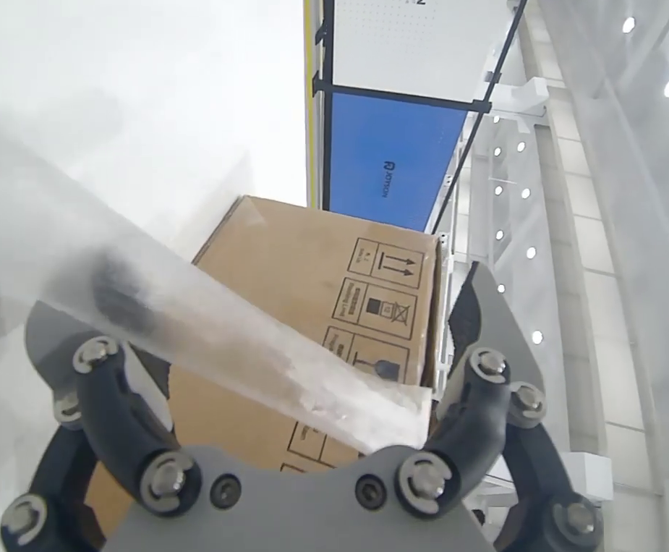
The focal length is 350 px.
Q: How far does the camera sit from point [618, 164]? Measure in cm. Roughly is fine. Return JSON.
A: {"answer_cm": 781}
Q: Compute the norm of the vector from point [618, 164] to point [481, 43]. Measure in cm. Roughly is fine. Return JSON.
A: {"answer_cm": 816}
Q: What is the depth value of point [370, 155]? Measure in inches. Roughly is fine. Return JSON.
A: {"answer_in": 107}
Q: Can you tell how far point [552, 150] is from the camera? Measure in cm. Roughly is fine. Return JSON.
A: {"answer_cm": 918}
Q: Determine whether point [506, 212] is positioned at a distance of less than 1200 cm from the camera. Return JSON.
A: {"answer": true}
